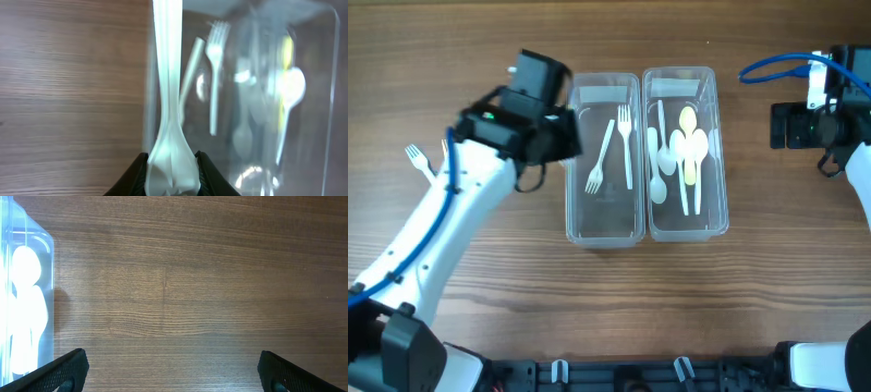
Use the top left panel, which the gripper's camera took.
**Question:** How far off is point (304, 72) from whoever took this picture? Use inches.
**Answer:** Roughly 12.7 inches

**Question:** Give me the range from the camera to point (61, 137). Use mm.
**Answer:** Roughly 235 millimeters

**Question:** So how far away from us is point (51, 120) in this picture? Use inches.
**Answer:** Roughly 9.1 inches

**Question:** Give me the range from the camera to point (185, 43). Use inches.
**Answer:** Roughly 10.5 inches

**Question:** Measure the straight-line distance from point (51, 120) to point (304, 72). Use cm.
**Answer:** Roughly 42.2 centimeters

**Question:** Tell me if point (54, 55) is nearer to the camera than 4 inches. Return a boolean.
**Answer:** False

